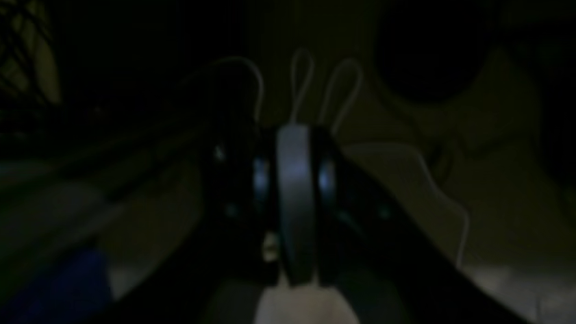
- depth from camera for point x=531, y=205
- 40.7 cm
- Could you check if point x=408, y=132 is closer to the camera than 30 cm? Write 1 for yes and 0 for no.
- 0
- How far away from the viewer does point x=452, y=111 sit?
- 39.2 cm
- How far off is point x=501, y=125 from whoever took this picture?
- 39.2 cm
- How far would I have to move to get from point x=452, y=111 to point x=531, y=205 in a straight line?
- 14.4 cm
